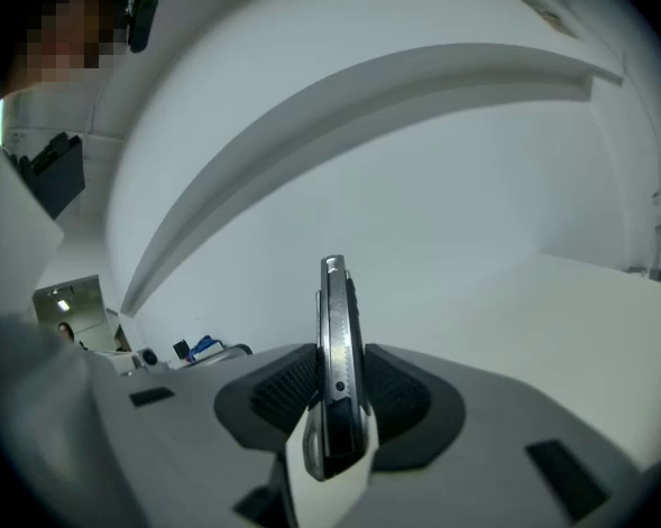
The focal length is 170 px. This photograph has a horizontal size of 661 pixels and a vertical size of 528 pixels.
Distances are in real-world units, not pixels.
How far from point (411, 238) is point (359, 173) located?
264 mm

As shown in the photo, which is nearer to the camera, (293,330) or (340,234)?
(340,234)

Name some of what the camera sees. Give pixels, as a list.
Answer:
- utility knife (336, 352)

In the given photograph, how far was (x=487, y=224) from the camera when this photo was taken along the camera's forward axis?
0.418m

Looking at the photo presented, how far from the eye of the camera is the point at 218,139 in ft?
1.411

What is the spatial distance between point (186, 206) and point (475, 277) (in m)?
1.166

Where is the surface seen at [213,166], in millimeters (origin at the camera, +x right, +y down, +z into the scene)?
(-415, -343, 482)

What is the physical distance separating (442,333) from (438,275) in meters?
0.185

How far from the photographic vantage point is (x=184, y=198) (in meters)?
0.547

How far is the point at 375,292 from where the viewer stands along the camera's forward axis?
550mm

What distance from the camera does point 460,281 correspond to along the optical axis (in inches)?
18.59

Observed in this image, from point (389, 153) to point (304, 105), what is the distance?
304 millimetres

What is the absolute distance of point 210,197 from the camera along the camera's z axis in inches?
25.25

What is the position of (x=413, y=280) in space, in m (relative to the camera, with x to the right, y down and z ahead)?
(0.268, 0.055, 0.512)

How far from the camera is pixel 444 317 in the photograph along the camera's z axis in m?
0.437

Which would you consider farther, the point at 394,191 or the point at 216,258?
the point at 216,258

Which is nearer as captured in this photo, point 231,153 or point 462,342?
point 462,342

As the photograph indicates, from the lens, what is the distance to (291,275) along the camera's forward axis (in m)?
0.616
